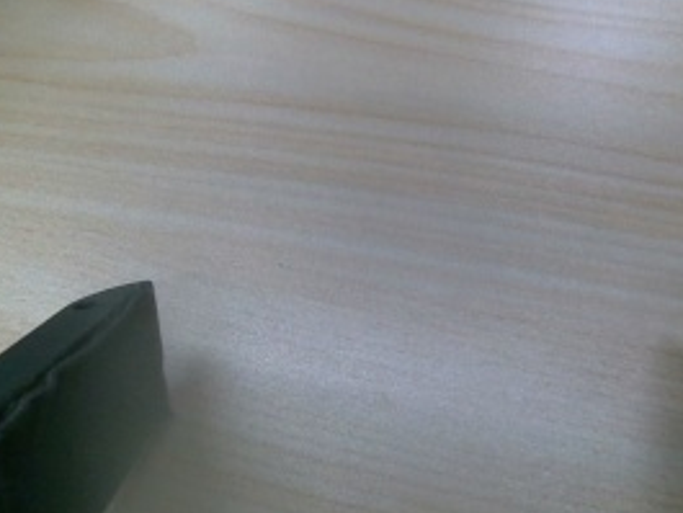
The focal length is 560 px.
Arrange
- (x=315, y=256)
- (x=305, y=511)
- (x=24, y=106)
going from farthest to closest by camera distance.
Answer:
1. (x=24, y=106)
2. (x=315, y=256)
3. (x=305, y=511)

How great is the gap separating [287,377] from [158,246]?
0.126 feet

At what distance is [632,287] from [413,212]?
45 mm

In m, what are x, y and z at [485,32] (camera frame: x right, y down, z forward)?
(0.036, -0.056, 0.138)

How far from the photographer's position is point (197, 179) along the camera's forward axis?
122mm

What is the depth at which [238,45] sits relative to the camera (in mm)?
140

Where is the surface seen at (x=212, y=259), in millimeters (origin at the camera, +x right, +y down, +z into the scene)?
(-25, 1, 113)

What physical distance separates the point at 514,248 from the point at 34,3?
0.136 metres

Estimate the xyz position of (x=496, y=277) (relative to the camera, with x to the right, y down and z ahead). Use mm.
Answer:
(30, 4, 107)

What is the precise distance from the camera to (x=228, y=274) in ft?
0.365

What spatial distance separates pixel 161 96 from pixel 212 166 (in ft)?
0.081

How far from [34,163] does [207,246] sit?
45 mm

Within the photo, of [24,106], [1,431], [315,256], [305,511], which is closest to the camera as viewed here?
[1,431]

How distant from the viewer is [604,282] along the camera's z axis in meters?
0.105

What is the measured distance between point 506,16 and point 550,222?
61 millimetres

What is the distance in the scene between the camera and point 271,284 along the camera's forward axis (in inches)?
4.32

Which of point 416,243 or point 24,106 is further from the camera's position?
point 24,106

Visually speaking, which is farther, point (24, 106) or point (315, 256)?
point (24, 106)

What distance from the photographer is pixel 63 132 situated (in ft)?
0.428

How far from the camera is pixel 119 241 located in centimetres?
11.6

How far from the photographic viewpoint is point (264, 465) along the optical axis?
94 millimetres

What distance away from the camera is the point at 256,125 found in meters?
0.128

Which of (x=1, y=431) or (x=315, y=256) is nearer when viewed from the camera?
(x=1, y=431)
